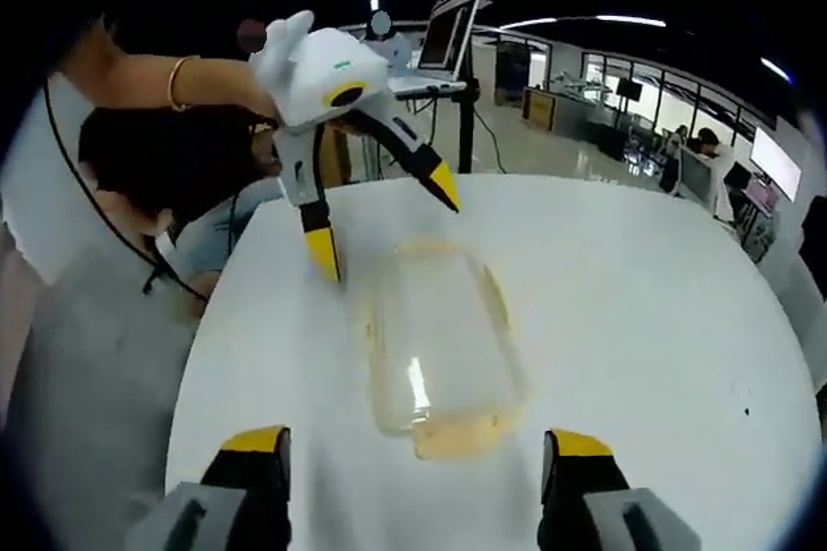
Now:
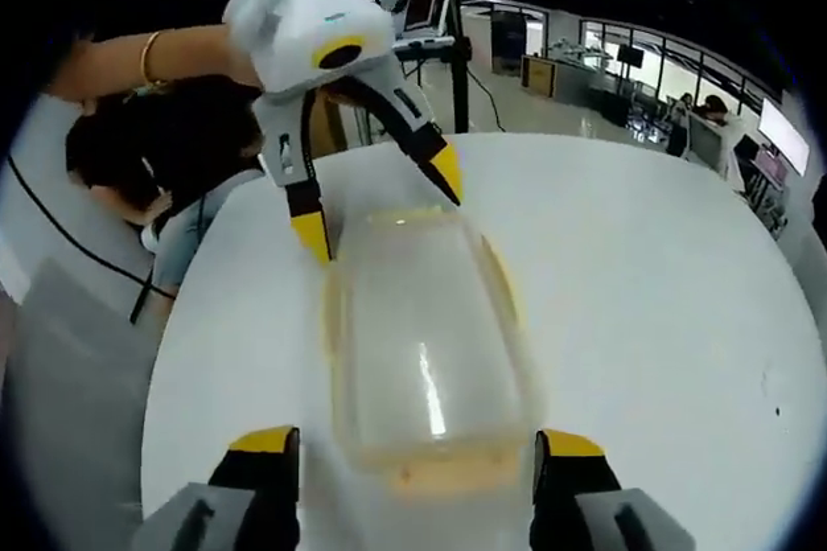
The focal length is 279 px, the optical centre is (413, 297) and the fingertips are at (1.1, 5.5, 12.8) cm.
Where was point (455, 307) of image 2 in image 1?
[457, 318]
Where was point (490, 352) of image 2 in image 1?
[488, 353]
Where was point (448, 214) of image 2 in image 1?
[450, 245]
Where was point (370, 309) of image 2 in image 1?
[378, 321]
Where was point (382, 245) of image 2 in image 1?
[389, 270]
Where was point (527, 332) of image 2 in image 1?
[521, 347]
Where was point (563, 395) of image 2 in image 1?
[553, 395]
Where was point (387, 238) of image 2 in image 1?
[394, 264]
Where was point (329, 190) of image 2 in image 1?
[339, 216]
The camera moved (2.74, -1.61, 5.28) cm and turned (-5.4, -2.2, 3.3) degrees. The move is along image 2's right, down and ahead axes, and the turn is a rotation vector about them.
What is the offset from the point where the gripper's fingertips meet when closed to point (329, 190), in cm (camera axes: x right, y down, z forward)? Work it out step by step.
Same point in image 1: (339, 216)
Lens distortion: too large to triangulate
Depth: about 28.3 cm
Right of the camera: about -9.4 cm
Down from the camera: about -11.9 cm
From the fingertips = (right, down, depth) - fingertips = (-9.4, -11.9, 28.3) - (1.1, 5.5, 12.8) = (-10.5, -17.4, 15.5) cm
If I closed now, would that point be between the fingertips? no
